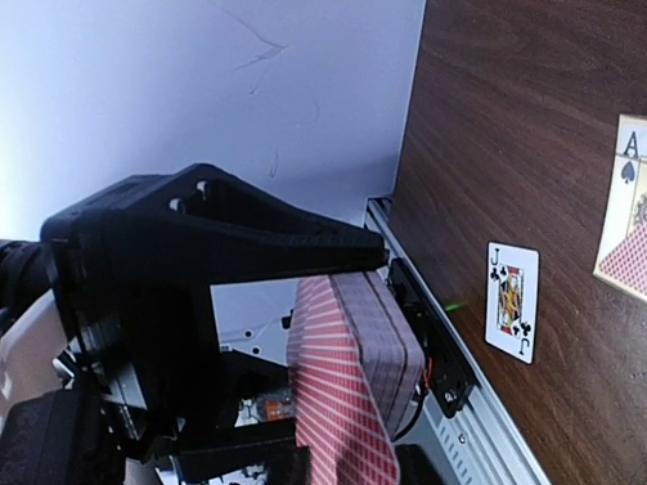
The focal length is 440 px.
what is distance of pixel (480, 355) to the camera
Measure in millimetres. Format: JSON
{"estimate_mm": 370}
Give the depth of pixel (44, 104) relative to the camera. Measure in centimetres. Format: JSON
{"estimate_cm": 43.7}
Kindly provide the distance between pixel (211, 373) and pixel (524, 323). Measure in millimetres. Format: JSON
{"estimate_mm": 238}
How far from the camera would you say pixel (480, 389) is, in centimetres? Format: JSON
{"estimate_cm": 37.0}
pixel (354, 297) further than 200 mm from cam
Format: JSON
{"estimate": false}
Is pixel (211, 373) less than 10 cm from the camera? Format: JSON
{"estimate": false}
